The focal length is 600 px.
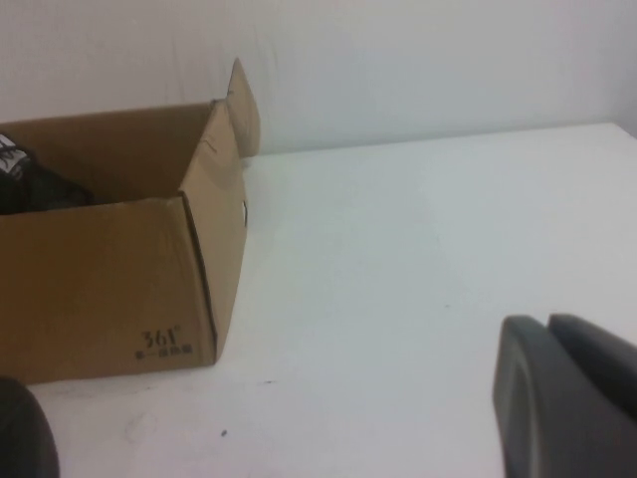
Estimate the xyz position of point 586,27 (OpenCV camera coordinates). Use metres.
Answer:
(0.327, -0.259, 0.714)

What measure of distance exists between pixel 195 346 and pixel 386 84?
0.474 meters

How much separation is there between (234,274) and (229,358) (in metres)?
0.082

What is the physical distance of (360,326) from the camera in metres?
0.435

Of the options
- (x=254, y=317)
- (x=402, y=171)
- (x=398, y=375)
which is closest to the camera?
(x=398, y=375)

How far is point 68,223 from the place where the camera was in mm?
351

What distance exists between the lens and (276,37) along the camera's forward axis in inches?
28.42

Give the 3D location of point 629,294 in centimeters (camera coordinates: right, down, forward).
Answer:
(23.4, 3.5, 44.3)

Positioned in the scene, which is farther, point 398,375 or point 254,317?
point 254,317

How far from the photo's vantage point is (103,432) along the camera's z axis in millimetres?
363

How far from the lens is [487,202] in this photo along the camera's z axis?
60.0 centimetres

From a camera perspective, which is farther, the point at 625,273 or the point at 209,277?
the point at 625,273

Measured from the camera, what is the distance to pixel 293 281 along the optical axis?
49.8cm

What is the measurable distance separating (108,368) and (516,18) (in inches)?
23.54

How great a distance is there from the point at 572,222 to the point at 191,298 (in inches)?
14.18

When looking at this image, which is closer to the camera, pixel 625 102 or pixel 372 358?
pixel 372 358

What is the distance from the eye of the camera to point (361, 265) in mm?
511

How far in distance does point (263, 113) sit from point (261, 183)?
0.121 metres

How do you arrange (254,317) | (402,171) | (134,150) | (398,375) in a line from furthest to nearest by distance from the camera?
(402,171) → (134,150) → (254,317) → (398,375)

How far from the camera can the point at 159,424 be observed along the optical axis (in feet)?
1.198

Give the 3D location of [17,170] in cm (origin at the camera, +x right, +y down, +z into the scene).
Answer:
(-23.9, -6.2, 49.4)

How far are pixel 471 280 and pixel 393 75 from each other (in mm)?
359

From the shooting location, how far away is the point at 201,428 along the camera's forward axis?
359 millimetres
